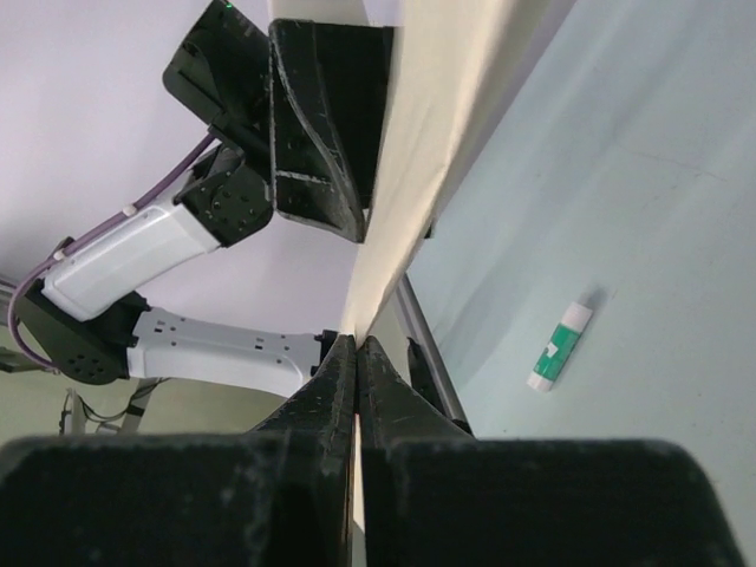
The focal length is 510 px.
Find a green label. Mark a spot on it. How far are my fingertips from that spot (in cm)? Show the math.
Where the fingertips would meet: at (356, 344), depth ≈ 14.9 cm
Green label: at (558, 351), depth ≈ 42.7 cm
Forward = object depth − fingertip depth = 42.7 − 14.9 = 27.8 cm
Right of the fingertips ≈ 16.9 cm
Down from the fingertips ≈ 3.8 cm
Distance = √(forward² + right² + down²) = √(27.8² + 16.9² + 3.8²) = 32.8 cm
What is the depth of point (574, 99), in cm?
57.1
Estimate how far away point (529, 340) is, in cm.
48.8
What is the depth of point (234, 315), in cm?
89.1
